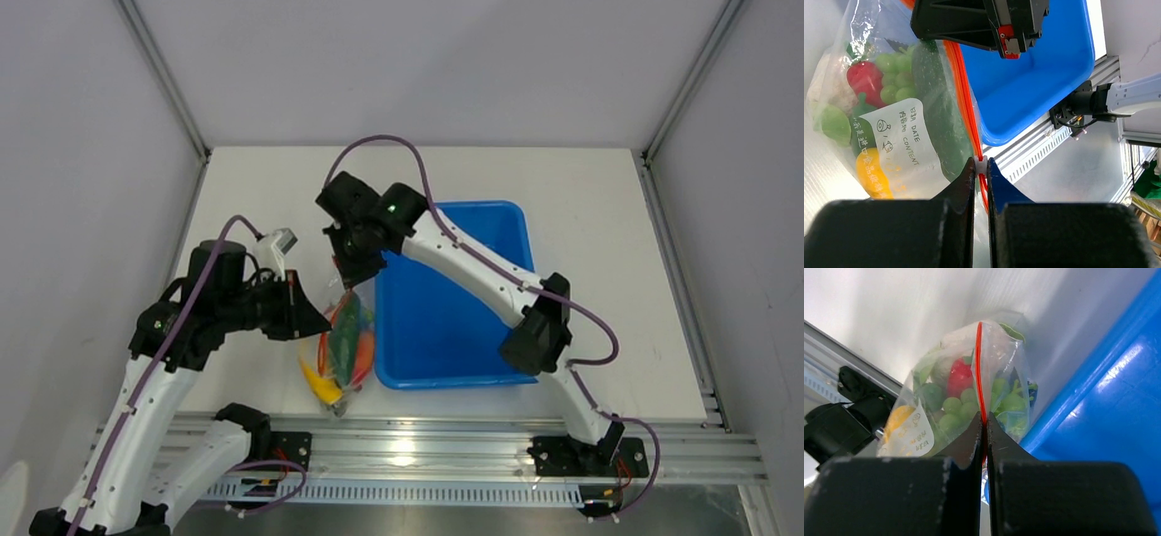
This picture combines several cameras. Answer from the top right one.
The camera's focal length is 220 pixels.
**Question:** Determine how far the end effector tips are from the red-and-grey fitting seen at 1008,40. Measure in cm.
**Answer:** 7.8 centimetres

